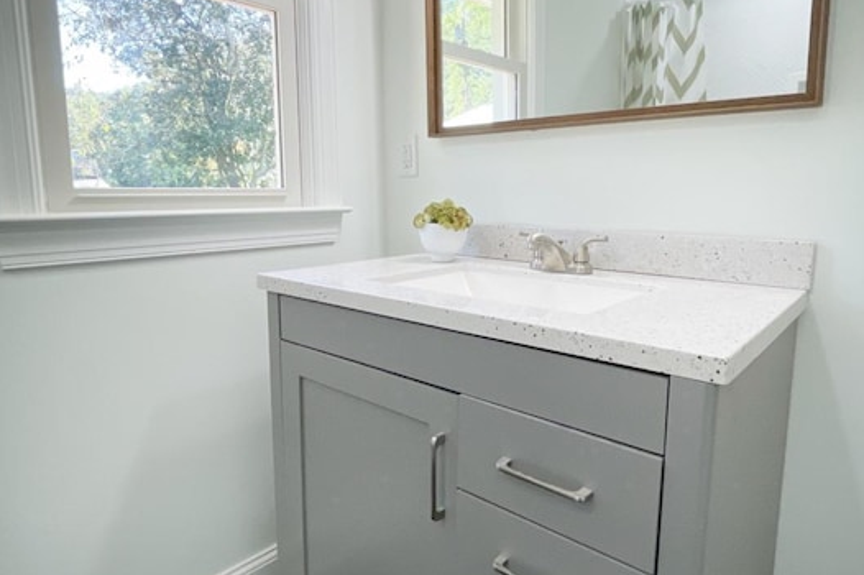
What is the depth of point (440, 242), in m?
1.449
